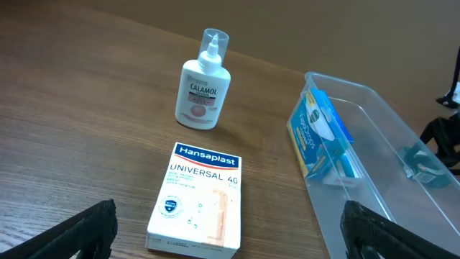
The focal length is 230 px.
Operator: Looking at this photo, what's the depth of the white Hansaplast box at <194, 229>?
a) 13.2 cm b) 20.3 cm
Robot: b
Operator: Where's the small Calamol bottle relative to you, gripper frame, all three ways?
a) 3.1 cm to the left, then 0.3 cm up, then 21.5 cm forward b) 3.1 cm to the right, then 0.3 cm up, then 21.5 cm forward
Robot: a
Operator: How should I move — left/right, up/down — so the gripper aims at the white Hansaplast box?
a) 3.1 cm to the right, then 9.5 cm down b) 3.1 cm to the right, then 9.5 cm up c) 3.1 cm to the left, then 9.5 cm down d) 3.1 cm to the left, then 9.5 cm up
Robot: c
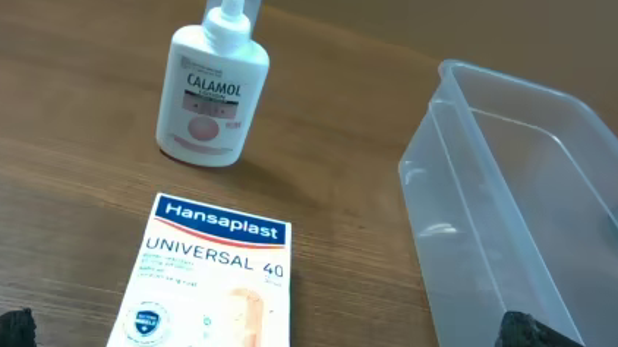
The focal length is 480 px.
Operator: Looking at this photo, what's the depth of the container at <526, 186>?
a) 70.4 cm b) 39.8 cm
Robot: b
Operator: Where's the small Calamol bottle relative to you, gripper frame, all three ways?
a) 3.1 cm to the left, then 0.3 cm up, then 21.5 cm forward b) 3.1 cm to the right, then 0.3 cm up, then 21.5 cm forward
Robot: a
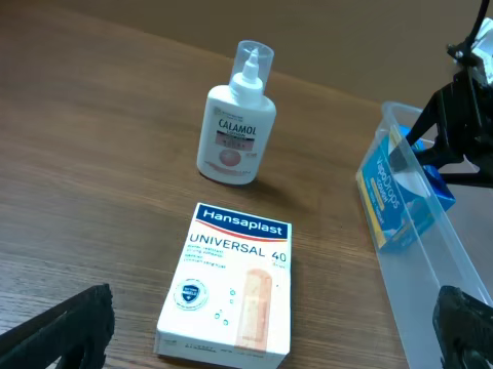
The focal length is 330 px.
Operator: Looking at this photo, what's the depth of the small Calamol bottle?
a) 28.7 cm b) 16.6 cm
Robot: a
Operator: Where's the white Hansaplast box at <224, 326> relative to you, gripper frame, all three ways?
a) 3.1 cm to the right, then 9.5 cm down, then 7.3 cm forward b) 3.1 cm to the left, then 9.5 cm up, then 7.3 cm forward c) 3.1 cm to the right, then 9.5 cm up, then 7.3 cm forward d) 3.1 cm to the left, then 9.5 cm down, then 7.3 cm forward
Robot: d
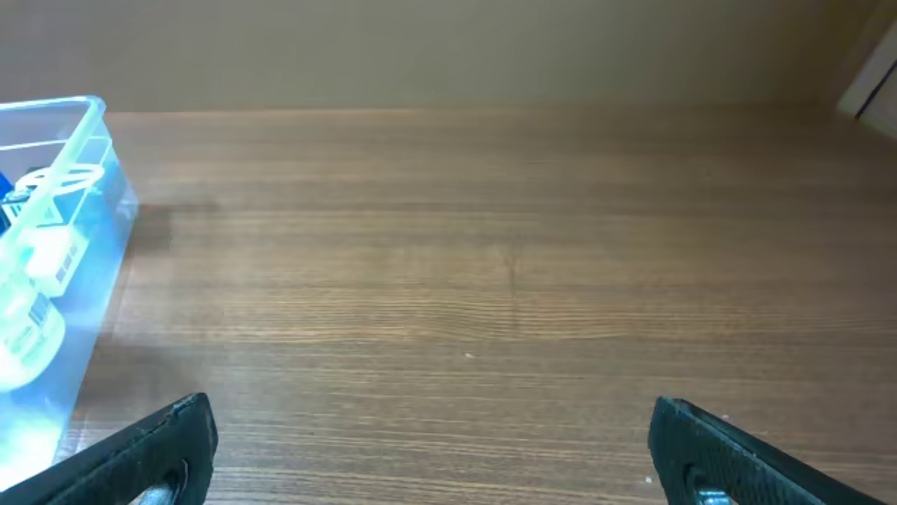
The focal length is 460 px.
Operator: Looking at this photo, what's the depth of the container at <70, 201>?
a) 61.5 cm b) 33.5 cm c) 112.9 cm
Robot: b
